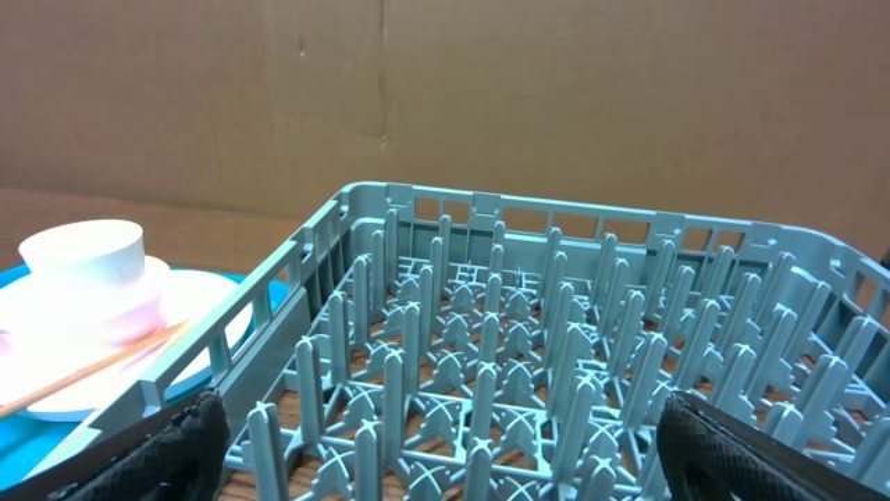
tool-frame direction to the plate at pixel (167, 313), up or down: down
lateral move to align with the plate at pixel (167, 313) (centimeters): left: 23.9
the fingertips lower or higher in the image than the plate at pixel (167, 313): lower
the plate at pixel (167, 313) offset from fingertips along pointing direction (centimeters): 25.6
